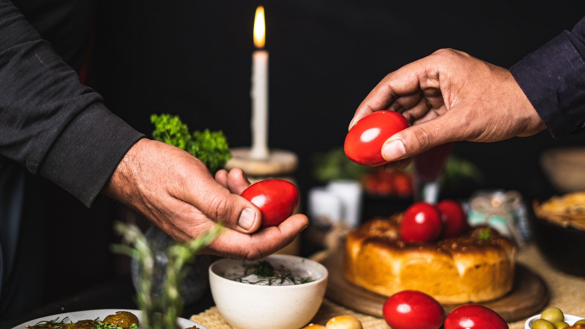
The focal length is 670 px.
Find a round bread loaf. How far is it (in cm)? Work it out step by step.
Pixel: (430, 263)
Edge pixels: (346, 255), (513, 271)
Size in the image = sqrt((513 - 346)^2 + (271 - 255)^2) = 168 px
True size: about 19.7 cm
Depth = focal length * true size / size in the image = 670 * 19.7 / 168 = 78.6 cm
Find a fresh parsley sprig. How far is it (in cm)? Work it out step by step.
Pixel: (192, 143)
Edge pixels: (150, 119), (229, 158)
Size in the image = sqrt((229 - 150)^2 + (158 - 119)^2) = 88 px
True size: about 9.8 cm
Depth = focal length * true size / size in the image = 670 * 9.8 / 88 = 74.6 cm
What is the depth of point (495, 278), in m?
0.787
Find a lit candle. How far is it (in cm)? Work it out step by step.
Pixel: (260, 88)
Edge pixels: (260, 6), (260, 159)
Size in the image = 159 - 6 = 153 px
True size: about 20.2 cm
Depth = focal length * true size / size in the image = 670 * 20.2 / 153 = 88.5 cm
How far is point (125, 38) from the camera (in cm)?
121.2
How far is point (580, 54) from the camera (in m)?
0.718
